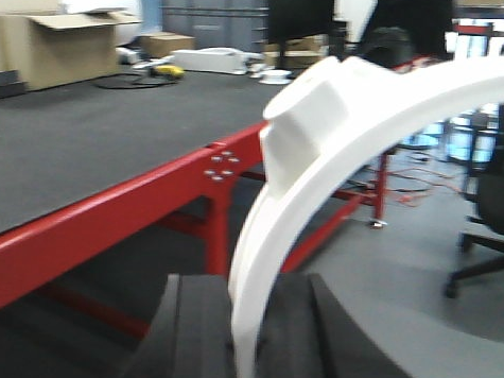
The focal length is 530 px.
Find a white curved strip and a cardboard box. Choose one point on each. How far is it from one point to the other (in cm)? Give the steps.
White curved strip: pixel (381, 107), depth ≈ 10.8 cm
Cardboard box: pixel (159, 44), depth ≈ 243.8 cm
Offset across the image ≈ 69.6 cm
Depth offset = 243.8 - 10.8 = 233.0 cm
Distance = sqrt(offset across the image^2 + depth offset^2) = sqrt(69.6^2 + 233.0^2) = 243.2 cm
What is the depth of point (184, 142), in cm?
128.0
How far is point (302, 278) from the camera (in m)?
0.112
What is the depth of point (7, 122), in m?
1.512
